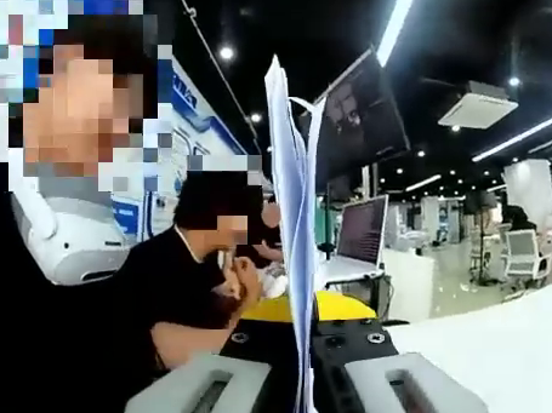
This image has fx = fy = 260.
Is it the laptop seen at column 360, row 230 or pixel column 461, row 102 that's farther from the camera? pixel column 461, row 102
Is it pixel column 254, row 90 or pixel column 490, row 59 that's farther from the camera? pixel column 254, row 90
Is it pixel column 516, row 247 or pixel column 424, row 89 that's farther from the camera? pixel column 424, row 89
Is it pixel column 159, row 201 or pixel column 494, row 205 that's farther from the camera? pixel column 494, row 205
